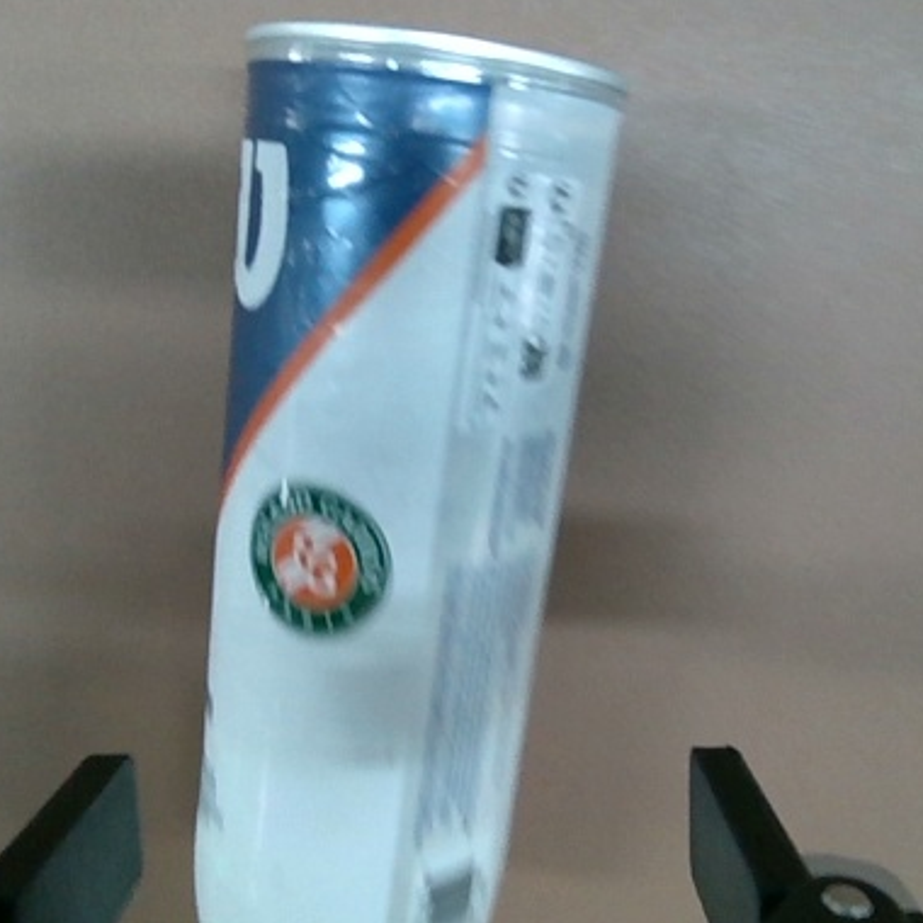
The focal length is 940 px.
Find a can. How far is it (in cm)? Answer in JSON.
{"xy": [426, 171], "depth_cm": 15.2}
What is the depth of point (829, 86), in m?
0.214
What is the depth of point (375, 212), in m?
0.153
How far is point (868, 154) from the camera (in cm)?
21.7
